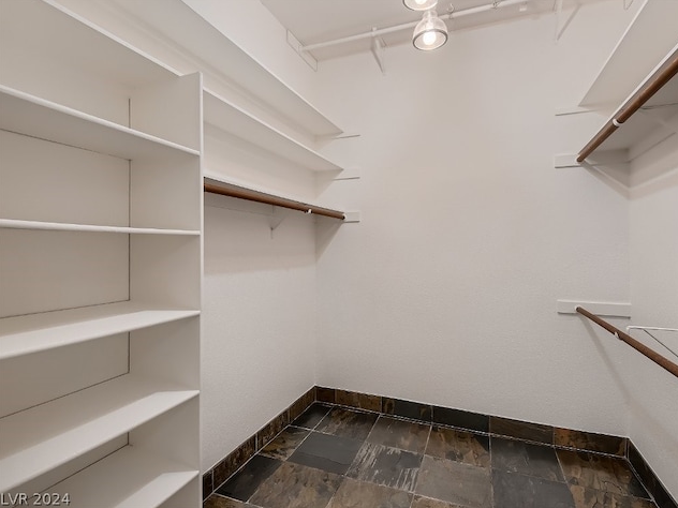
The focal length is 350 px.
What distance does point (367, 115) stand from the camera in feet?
8.26

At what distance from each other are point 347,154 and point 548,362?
189 cm

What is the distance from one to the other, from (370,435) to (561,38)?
8.71 feet

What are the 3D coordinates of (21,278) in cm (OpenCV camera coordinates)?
(-92, 7, 102)

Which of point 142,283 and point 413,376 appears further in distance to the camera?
point 413,376

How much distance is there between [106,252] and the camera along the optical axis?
49.1 inches

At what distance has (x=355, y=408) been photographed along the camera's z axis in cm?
252

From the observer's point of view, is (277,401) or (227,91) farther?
(277,401)

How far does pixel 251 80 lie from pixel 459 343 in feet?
6.54

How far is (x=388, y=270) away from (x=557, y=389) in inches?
48.5

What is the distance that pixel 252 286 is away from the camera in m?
1.99

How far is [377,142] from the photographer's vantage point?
2481mm

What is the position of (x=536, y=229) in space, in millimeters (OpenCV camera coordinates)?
(1203, -147, 2119)

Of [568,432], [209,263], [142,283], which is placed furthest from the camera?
[568,432]

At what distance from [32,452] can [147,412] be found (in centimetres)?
27

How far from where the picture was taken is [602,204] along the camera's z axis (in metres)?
1.99

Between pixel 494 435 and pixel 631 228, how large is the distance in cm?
145

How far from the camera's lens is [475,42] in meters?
2.25

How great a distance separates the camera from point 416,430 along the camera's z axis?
2.24 meters

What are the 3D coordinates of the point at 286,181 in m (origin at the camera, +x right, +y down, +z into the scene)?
(-0.35, -0.48, 2.32)

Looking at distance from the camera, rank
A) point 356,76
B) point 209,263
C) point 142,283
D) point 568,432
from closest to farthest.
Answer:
point 142,283 < point 209,263 < point 568,432 < point 356,76

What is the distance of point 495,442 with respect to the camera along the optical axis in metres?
2.10
